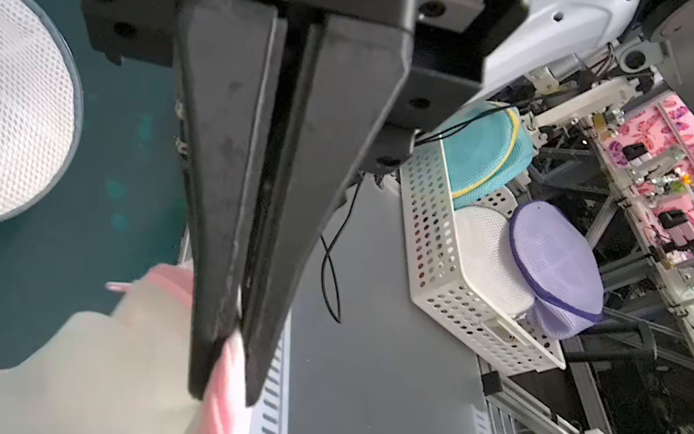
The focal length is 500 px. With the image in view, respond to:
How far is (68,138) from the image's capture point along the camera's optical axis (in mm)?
313

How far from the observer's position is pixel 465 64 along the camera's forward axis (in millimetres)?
134

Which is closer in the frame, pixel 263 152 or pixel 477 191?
pixel 263 152

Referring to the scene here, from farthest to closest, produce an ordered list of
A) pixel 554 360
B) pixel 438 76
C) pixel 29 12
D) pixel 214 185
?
pixel 554 360
pixel 29 12
pixel 438 76
pixel 214 185

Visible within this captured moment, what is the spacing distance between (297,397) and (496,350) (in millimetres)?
398

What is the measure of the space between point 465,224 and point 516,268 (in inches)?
3.39

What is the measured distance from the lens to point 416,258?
0.725 meters

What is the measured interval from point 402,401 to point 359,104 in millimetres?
514

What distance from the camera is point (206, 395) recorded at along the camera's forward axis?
0.092 meters

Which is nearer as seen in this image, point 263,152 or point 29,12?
point 263,152

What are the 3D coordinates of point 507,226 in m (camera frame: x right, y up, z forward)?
(0.217, -0.016, 0.779)

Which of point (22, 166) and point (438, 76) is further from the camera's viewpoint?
point (22, 166)

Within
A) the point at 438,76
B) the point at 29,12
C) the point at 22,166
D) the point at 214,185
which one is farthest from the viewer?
the point at 29,12

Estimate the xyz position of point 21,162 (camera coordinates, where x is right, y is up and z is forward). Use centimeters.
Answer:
(-19.9, 3.3, 27.5)

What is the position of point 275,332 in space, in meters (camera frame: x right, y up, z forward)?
(-0.016, -0.024, 0.107)

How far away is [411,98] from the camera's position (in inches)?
5.30

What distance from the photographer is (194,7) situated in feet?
0.344

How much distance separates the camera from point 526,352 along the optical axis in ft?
2.457

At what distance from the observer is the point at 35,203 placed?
286 millimetres

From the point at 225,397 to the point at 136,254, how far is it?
311 mm

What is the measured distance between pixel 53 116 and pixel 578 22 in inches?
13.69

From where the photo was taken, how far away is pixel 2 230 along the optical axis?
0.287 metres

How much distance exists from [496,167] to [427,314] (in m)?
0.212
